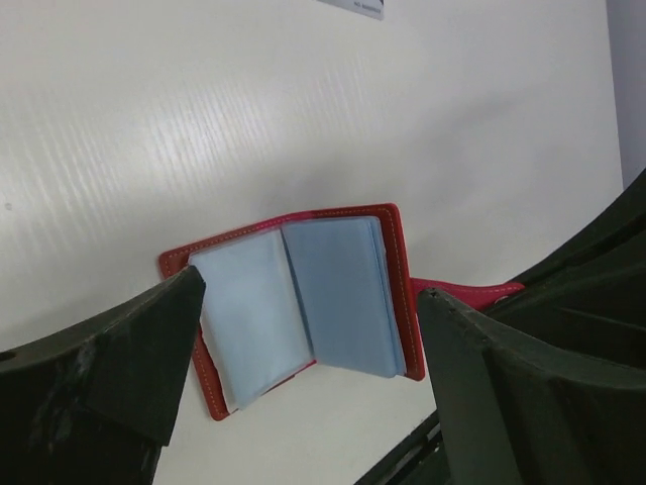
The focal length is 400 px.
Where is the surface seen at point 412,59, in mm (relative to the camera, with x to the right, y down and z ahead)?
(69, -150, 313)

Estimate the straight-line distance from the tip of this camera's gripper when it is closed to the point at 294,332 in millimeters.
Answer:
107

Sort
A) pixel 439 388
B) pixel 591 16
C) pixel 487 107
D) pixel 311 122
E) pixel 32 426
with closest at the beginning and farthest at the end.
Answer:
pixel 32 426 < pixel 439 388 < pixel 311 122 < pixel 487 107 < pixel 591 16

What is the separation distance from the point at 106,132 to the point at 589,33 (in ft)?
1.856

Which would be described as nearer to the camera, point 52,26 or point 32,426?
point 32,426

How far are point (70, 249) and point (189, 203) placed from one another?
62mm

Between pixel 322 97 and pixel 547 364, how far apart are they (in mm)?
233

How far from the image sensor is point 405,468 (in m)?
0.333

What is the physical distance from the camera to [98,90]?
0.631 feet

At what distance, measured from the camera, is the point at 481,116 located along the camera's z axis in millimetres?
367

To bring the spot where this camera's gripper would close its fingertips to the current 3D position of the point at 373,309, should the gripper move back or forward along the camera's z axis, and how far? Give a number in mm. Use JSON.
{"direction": "forward", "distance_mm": 67}

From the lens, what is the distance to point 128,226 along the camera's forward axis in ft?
0.665

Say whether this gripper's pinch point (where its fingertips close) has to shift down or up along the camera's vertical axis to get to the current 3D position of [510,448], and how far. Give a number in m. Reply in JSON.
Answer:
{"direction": "down", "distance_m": 0.020}

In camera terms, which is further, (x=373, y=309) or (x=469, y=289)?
(x=373, y=309)

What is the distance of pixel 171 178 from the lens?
0.213m

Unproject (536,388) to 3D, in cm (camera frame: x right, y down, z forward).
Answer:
(3.6, 2.4, 6.6)

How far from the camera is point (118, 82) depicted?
0.197 meters

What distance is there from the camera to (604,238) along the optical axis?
0.171m

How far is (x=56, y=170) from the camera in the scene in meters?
0.184

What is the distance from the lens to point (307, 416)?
0.271 m

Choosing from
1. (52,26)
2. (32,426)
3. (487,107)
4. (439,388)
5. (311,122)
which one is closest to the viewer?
(32,426)

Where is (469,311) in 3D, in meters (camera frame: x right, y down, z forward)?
(0.041, 0.018, 0.113)

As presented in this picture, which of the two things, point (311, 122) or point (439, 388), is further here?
point (311, 122)

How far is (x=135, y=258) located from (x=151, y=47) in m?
0.110

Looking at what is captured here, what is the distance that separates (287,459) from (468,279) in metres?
0.221

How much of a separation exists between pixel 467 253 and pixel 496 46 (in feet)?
0.658

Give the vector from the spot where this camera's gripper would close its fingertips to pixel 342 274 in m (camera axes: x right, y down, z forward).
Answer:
(0.016, -0.004, 0.073)
